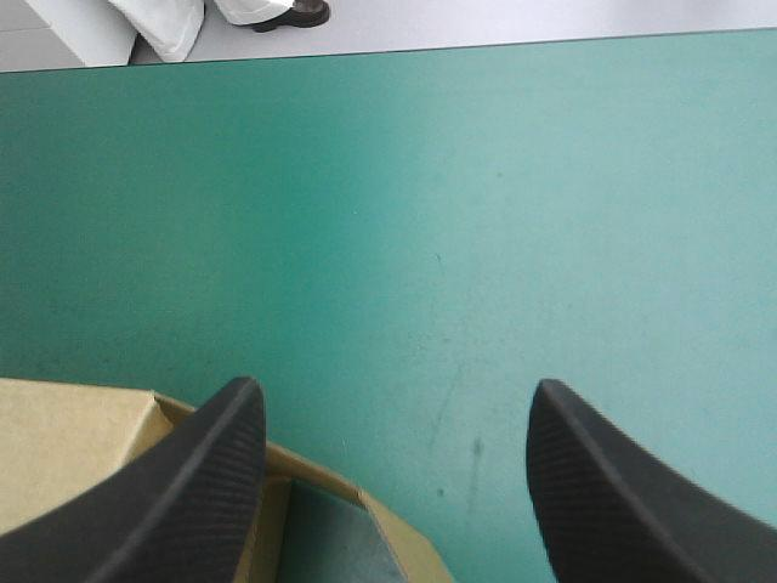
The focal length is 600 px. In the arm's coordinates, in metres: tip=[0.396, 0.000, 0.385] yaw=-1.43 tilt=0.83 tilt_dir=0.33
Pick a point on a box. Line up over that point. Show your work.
Box: pixel (319, 528)
Going straight down, the gripper lands at: (481, 516)
Error right in the image ≈ -0.109 m
Error up in the image ≈ -0.009 m
Image right, in the arm's axes = (cos(yaw), sin(yaw)) = (cos(-1.43), sin(-1.43)) = (0.140, -0.990)
Image up, in the arm's axes = (-sin(yaw), cos(yaw)) = (0.990, 0.140)
Move = error right × image right + error up × image up = -0.109 × (0.140, -0.990) + (-0.009) × (0.990, 0.140) = (-0.024, 0.107) m
New position = tip + move = (0.396, 0.000) + (-0.024, 0.107) = (0.372, 0.107) m
Length of the move = √((-0.024)² + 0.107²) = 0.110 m
Lined up before the move (within 0.02 m)? 0.110 ≥ 0.02, so no
